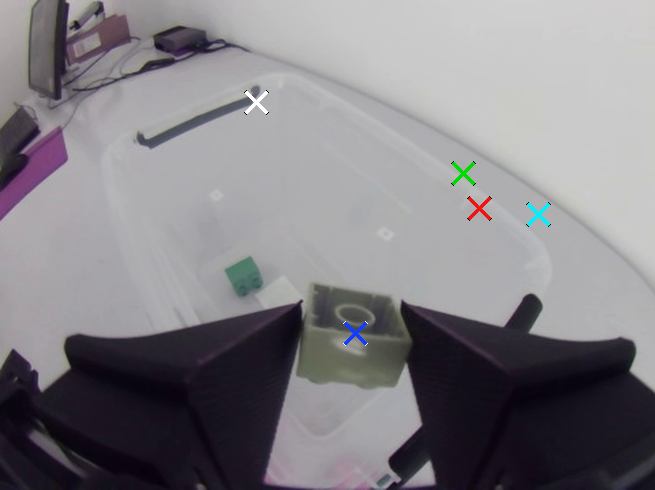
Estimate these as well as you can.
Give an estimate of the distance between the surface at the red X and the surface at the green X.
317 mm
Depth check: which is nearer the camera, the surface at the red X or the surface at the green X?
the surface at the red X
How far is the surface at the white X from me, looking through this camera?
265 mm
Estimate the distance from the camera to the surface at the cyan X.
407 mm
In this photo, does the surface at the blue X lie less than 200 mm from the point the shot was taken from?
yes
